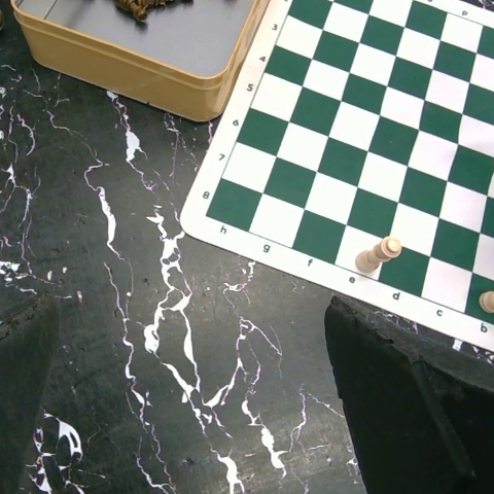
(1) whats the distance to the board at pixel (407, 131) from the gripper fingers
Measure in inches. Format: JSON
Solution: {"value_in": 13.2}
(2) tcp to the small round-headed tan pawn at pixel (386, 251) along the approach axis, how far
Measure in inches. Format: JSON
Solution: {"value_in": 4.8}
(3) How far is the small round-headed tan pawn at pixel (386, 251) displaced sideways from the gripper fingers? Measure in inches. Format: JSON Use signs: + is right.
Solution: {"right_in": 5.4}
